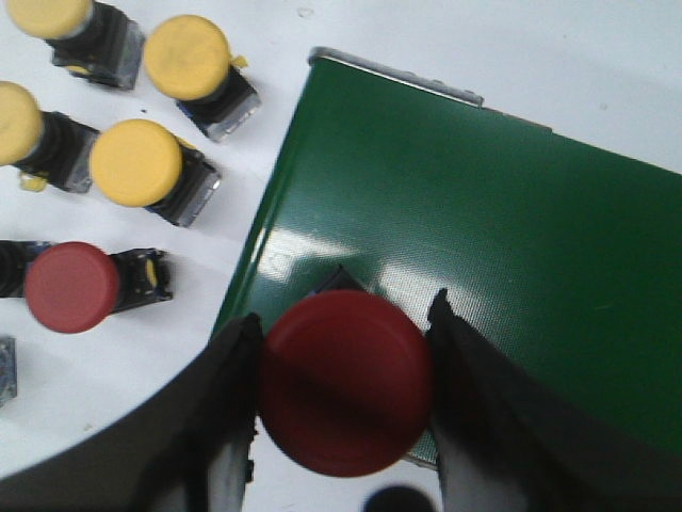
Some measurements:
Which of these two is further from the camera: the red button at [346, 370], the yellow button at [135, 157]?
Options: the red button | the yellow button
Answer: the yellow button
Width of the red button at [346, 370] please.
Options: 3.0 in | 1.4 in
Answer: 1.4 in
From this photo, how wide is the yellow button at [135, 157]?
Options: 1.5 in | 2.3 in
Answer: 1.5 in
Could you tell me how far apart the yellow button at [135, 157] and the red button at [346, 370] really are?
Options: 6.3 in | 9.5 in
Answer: 6.3 in
